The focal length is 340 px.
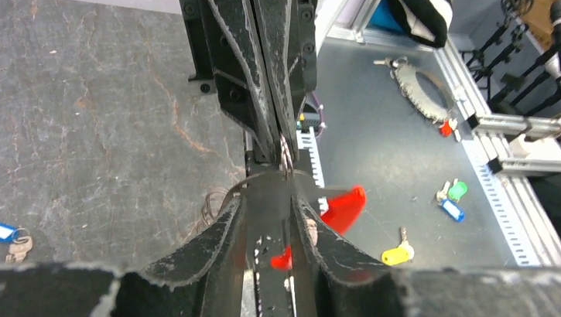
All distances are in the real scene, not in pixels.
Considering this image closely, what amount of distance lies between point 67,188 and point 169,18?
0.408m

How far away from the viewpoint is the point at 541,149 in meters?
0.774

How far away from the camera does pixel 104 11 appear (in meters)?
0.646

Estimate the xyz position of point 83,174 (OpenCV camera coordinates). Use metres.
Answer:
(-0.283, 0.023, 0.471)

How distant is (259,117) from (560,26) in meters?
1.008

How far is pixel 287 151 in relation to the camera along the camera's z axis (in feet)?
0.445

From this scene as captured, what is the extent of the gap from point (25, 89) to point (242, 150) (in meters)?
0.358

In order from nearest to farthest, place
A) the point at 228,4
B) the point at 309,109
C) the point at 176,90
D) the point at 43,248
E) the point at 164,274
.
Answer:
the point at 164,274, the point at 228,4, the point at 43,248, the point at 176,90, the point at 309,109

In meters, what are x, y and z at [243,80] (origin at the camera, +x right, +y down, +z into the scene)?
(-0.019, -0.040, 0.172)

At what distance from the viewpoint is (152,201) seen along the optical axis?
47.8 centimetres

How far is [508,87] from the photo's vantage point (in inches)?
34.50

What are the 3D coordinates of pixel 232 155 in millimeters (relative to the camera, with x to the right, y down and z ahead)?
(-80, -6, 554)

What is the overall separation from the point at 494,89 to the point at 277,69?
3.962 ft

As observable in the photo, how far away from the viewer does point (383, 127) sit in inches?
26.69

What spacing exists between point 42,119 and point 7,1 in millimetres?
285

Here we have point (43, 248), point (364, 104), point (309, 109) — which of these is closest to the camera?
point (43, 248)

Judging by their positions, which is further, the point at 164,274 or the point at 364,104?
the point at 364,104

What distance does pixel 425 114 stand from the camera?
721 mm

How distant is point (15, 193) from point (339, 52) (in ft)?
2.158

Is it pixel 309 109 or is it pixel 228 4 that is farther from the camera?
pixel 309 109

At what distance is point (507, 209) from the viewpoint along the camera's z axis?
650 millimetres

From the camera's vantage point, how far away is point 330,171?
586mm

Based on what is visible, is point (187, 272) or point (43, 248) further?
point (43, 248)
